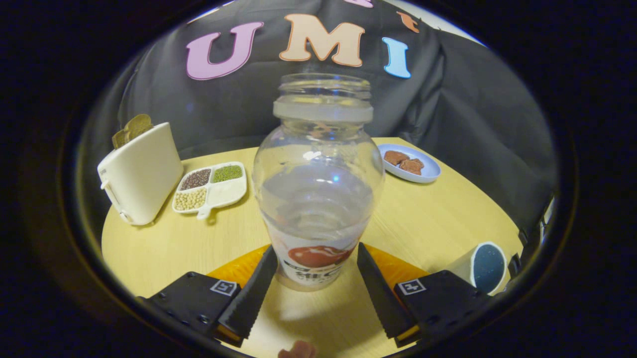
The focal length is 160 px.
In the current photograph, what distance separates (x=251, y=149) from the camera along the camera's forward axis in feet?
1.360

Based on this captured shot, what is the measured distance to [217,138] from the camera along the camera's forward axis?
19.17 inches

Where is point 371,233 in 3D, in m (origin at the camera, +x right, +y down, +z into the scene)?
(0.075, 0.084, 0.230)

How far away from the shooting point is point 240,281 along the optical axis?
0.249 feet

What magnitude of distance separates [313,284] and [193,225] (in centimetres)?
18.6

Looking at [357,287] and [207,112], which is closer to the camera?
[357,287]

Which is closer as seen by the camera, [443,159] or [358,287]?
[358,287]

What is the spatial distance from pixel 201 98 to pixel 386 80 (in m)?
0.763

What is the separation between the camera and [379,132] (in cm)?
70.6

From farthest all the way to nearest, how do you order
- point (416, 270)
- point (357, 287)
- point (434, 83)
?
point (434, 83) → point (357, 287) → point (416, 270)

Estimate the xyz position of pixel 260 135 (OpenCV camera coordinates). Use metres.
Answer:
(-0.228, -0.209, 0.545)

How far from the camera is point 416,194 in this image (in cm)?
31.9

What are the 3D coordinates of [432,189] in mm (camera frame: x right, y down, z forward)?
(271, 10, 336)

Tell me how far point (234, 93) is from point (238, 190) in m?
0.442

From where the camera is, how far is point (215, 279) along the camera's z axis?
0.215 feet

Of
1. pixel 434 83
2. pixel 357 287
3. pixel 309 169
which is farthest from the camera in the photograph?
pixel 434 83

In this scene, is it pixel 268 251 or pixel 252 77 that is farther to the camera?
pixel 252 77

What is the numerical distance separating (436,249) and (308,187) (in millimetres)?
247

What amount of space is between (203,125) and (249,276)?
1.981 feet

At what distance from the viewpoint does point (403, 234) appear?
229 millimetres

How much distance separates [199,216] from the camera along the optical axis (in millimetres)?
170

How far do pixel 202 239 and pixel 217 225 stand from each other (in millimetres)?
33

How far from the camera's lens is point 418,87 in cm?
60.6
